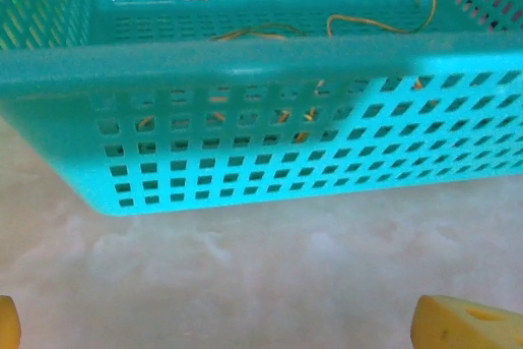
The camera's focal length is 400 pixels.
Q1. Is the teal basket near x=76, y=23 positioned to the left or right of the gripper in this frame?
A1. left

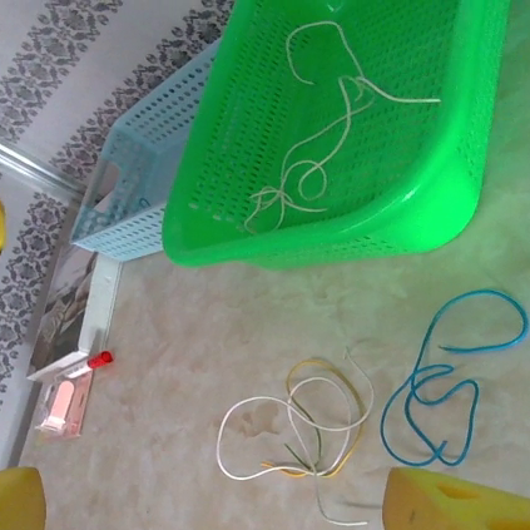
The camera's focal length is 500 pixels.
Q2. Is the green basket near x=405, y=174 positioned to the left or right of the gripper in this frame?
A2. right

